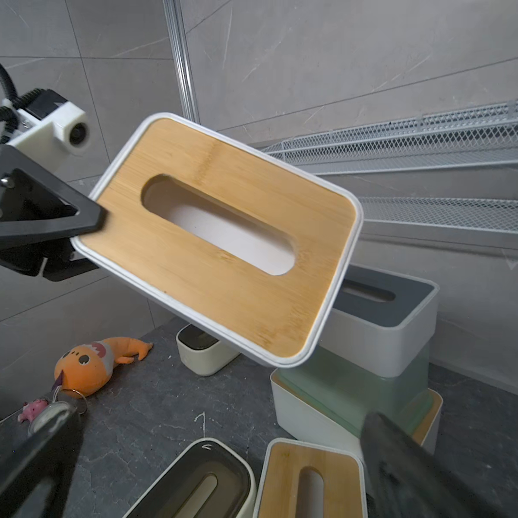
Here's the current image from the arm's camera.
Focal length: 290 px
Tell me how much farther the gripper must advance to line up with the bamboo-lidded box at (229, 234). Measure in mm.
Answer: Around 133 mm.
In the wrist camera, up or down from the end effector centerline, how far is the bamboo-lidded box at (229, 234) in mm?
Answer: Up by 9 mm.
